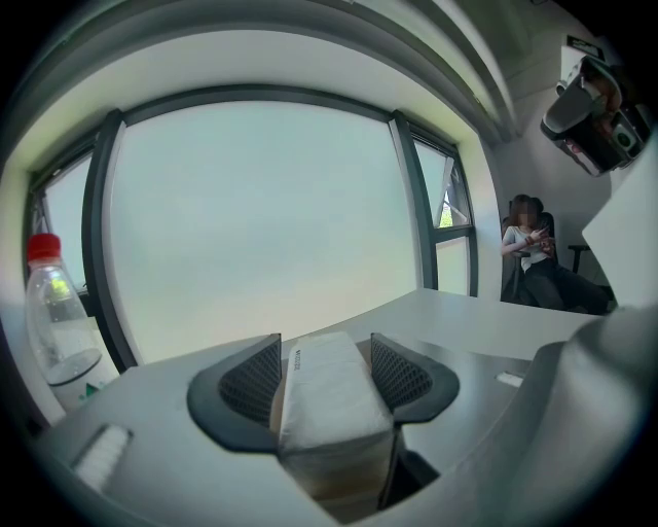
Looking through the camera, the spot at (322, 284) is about 695 millimeters away.
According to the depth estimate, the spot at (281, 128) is 600 millimeters from the camera.
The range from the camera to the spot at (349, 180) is 745 millimeters.
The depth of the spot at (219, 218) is 523 millimeters.
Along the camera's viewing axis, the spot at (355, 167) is 760 millimeters out.
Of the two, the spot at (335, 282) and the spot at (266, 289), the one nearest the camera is the spot at (266, 289).
